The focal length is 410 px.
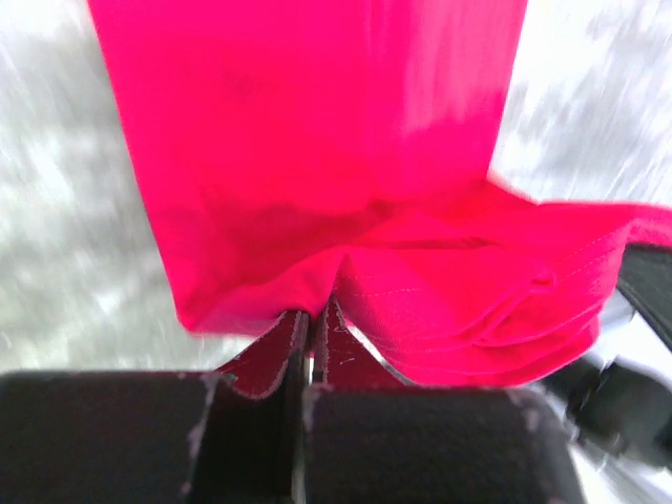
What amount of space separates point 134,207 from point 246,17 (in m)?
0.091

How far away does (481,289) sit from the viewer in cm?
15.1

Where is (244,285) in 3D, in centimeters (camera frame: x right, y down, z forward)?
(-4.6, 1.6, 21.2)

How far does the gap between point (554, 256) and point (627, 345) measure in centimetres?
63.9

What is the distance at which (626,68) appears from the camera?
12.80 inches

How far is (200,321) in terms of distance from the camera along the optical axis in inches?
8.26

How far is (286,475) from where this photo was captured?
0.225 feet

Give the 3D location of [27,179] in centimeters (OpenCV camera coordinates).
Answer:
(-11.3, -2.8, 15.0)

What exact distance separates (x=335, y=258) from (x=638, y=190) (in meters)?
0.458

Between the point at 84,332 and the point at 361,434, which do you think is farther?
the point at 84,332

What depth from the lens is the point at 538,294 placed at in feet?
0.522

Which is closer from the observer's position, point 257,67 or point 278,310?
point 278,310

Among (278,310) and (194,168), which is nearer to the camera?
(278,310)

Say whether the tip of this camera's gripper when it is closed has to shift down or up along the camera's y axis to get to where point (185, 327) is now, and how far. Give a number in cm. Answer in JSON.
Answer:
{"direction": "down", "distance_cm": 2.0}

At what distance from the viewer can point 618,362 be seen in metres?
0.397

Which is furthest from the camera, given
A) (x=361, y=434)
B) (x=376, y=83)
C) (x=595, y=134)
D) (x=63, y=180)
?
(x=595, y=134)

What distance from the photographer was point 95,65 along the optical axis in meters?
0.145

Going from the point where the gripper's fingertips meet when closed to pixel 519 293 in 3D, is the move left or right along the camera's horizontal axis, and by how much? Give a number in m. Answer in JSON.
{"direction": "right", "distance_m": 0.075}

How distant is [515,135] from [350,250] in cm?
20.7

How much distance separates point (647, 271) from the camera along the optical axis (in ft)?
0.571

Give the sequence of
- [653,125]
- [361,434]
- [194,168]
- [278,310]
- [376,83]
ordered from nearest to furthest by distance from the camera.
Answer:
1. [361,434]
2. [278,310]
3. [194,168]
4. [376,83]
5. [653,125]

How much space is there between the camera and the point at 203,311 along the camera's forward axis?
0.208 m

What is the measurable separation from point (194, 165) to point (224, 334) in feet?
0.280

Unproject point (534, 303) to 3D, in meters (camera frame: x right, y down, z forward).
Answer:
(0.079, 0.019, 0.160)

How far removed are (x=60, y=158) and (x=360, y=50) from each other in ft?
0.448

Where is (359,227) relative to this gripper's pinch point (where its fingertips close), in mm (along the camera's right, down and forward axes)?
(20, -33, 89)

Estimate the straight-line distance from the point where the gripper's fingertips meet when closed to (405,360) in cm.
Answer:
3.8
